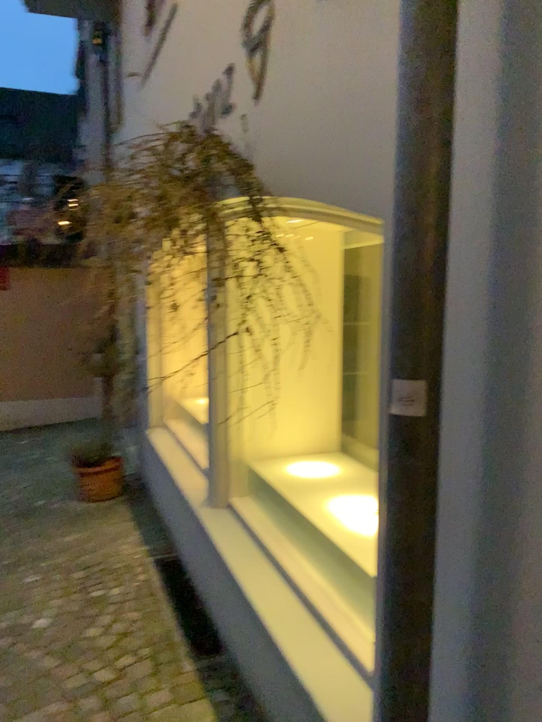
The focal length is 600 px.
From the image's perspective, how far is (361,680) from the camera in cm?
146

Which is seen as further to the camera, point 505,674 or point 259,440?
point 259,440

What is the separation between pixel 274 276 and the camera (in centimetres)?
201

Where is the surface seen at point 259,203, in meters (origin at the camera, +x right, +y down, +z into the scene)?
(-0.03, -0.45, 1.81)

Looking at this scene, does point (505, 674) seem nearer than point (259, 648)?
Yes

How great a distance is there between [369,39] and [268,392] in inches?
68.0

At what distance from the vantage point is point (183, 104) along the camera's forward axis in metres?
2.76

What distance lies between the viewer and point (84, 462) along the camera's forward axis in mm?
4605

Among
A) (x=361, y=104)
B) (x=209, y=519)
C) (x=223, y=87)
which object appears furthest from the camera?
(x=209, y=519)

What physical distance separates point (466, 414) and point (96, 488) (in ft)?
12.9

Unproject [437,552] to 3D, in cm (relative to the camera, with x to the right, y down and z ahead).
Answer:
(27, 32, 95)

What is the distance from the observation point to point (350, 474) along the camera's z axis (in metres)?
2.44

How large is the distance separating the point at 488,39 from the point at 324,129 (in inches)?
23.9

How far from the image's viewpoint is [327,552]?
6.41 feet

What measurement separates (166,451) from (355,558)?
6.57 ft

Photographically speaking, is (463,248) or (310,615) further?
(310,615)

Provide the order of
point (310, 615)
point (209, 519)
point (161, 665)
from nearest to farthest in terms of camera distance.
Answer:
point (310, 615), point (161, 665), point (209, 519)

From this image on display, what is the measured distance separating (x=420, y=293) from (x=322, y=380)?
6.37 feet

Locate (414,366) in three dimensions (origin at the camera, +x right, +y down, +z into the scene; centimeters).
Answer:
(20, 2, 84)

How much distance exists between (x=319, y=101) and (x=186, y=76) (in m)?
1.75

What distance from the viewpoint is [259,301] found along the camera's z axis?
2.05 m

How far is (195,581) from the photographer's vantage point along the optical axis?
2953mm

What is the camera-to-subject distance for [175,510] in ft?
10.5
